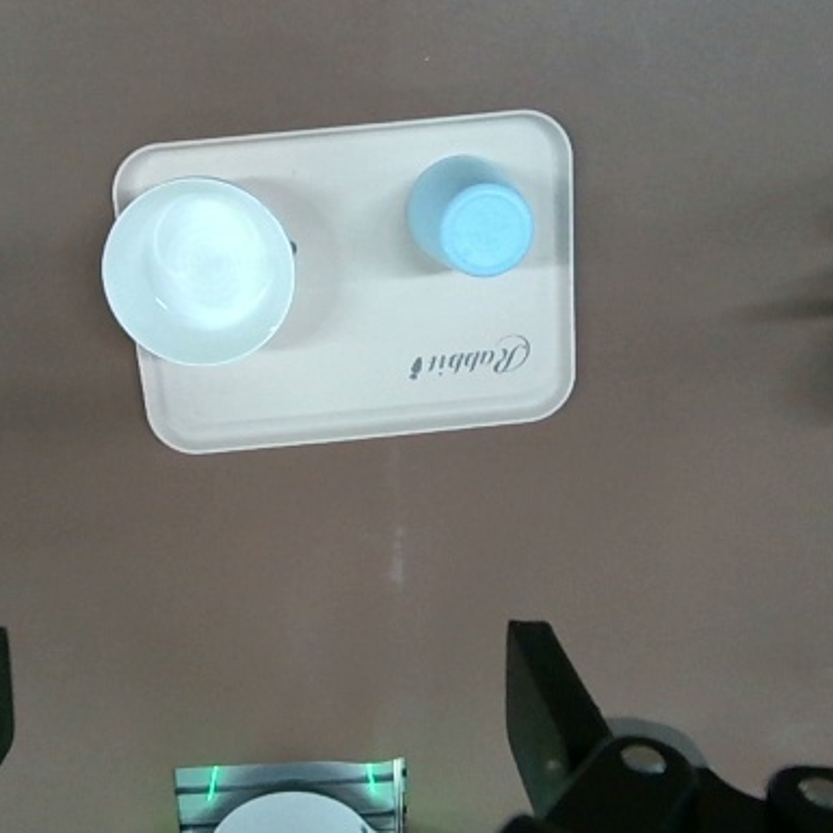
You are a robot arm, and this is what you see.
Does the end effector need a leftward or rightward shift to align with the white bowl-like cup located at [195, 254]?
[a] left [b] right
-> a
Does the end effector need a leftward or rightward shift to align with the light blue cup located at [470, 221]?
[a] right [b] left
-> a
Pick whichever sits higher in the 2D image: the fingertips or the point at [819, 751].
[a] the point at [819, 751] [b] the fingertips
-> b
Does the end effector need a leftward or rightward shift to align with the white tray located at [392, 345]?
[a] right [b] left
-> a
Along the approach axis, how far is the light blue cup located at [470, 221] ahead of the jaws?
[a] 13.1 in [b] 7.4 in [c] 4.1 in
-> a
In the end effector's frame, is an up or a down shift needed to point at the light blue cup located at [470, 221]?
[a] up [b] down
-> a
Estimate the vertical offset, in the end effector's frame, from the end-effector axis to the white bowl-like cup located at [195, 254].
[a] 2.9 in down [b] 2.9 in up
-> b
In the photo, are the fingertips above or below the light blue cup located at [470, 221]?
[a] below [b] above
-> a
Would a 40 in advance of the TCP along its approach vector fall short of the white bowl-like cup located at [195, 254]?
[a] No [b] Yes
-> a
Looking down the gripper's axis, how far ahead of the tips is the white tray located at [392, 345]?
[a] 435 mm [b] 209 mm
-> a
